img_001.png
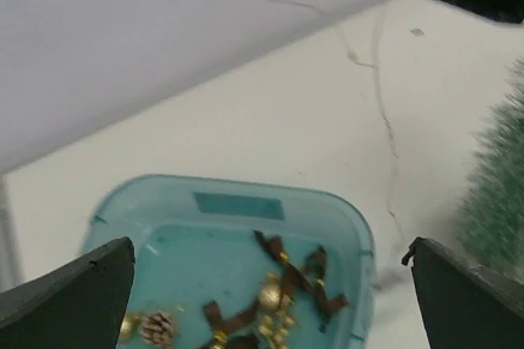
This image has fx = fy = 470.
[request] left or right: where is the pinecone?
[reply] left
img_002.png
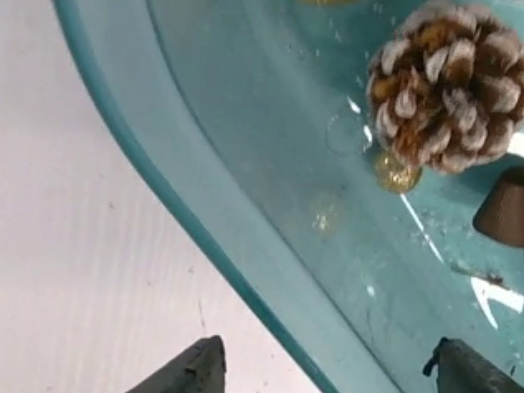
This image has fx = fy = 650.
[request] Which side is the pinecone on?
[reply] right
